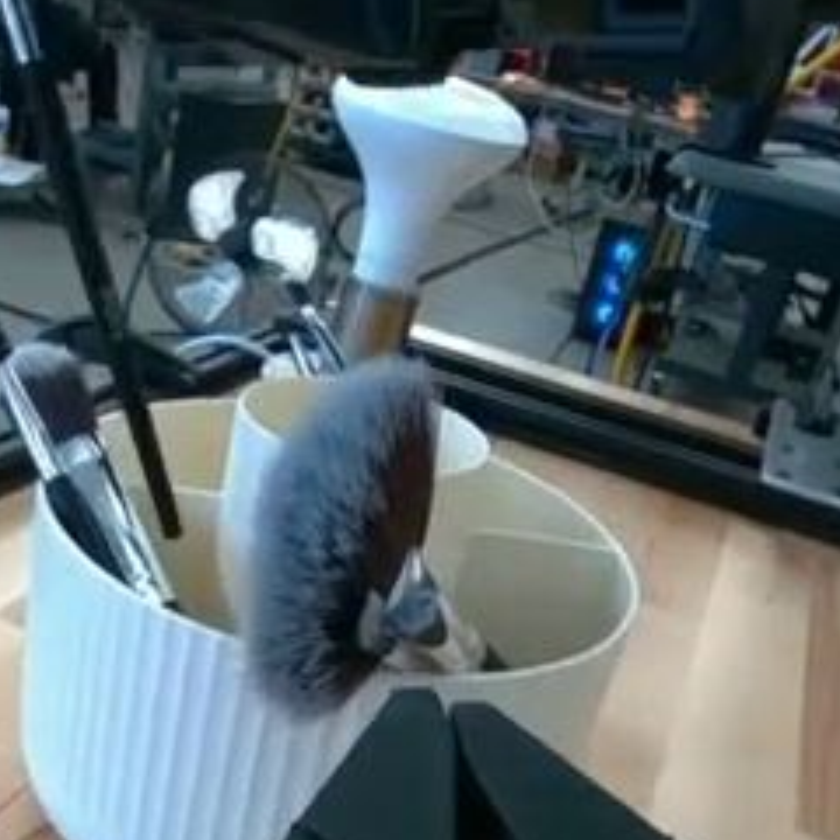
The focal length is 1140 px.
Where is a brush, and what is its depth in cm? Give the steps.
Position in the image: (351, 614)
Edges: (312, 402), (377, 671)
Apparent span = √((377 - 312)² + (671 - 402)²) = 277 px
Actual span ≈ 5.0 cm
Distance from the camera = focal length · actual span / apparent span = 1140 · 5.0 / 277 = 20.6 cm
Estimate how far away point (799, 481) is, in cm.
60.8
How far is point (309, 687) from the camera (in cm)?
19.9
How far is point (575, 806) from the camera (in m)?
0.081
